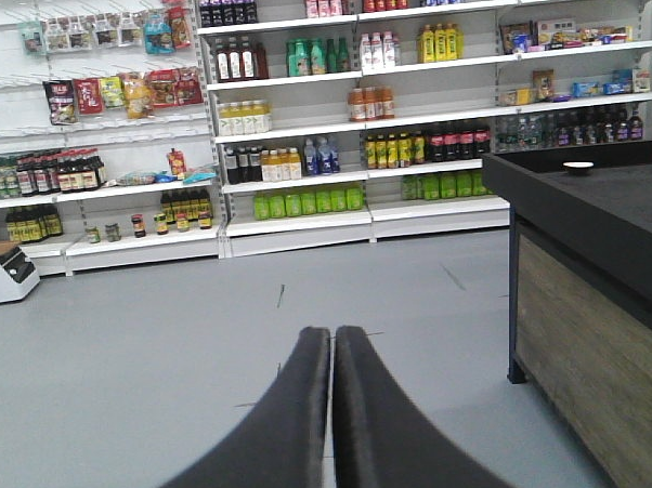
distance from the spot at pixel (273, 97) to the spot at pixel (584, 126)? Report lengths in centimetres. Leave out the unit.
194
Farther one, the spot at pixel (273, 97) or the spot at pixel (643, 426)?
spot at pixel (273, 97)
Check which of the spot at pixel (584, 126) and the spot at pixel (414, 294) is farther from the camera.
spot at pixel (584, 126)
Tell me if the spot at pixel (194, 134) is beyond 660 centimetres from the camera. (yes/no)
no
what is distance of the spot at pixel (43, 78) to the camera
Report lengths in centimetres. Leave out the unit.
331
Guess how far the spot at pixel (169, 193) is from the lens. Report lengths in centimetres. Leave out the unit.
348
